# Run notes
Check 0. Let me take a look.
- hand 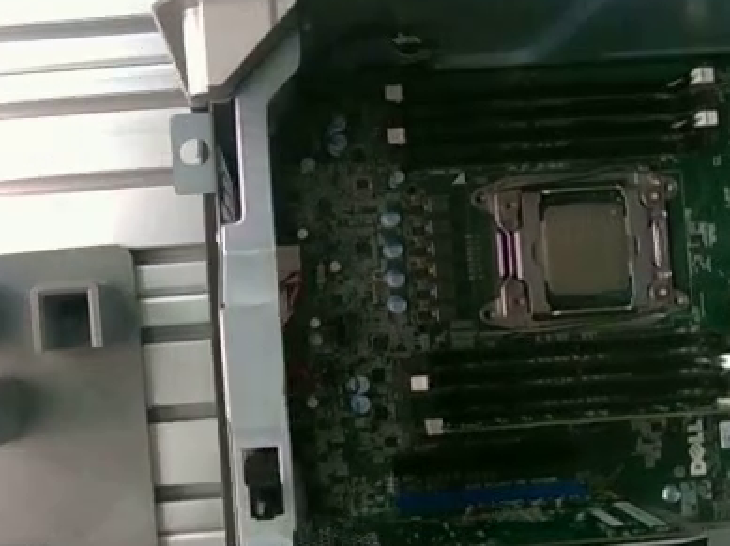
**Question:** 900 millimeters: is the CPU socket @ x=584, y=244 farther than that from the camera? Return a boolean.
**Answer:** False

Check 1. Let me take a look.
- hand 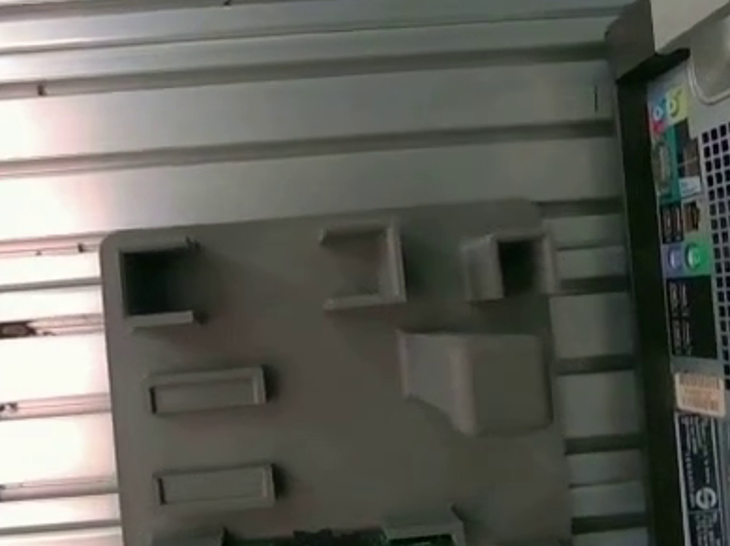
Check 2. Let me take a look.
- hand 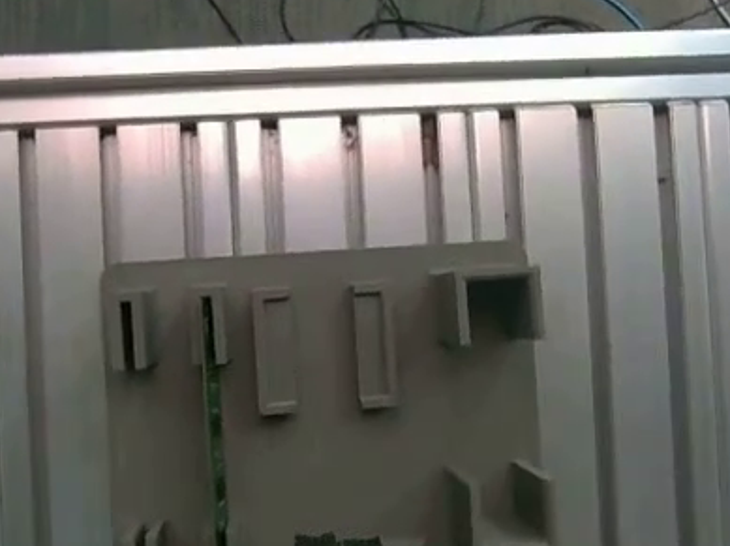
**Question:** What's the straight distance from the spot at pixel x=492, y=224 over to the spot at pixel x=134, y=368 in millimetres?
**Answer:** Around 189 millimeters.

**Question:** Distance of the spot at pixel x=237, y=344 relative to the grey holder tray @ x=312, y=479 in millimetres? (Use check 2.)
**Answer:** Around 74 millimeters.

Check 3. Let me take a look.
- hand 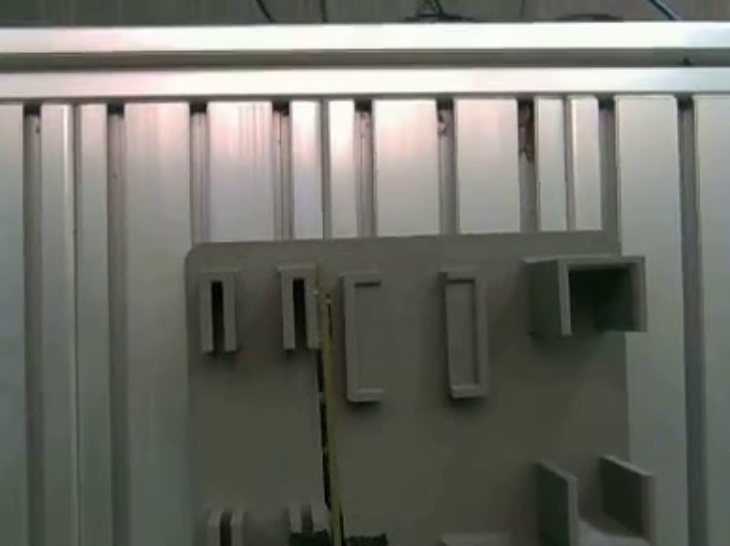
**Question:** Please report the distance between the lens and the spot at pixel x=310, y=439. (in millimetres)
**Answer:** Around 345 millimeters.

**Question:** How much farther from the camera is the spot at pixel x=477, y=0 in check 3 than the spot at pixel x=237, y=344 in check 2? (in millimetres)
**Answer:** 897 millimeters.

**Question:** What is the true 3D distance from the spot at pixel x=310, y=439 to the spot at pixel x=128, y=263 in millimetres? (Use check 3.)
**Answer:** Around 120 millimeters.

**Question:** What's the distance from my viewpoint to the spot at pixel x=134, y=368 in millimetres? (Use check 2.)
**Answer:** Around 345 millimeters.

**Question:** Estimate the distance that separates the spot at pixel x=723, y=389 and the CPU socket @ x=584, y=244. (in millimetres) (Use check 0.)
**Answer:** Around 98 millimeters.

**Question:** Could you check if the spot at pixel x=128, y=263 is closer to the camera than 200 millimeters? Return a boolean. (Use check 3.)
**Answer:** False

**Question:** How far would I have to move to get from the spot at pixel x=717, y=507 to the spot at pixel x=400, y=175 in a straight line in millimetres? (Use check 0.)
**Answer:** Around 223 millimeters.

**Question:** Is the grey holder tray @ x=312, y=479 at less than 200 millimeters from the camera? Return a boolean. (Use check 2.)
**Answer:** False

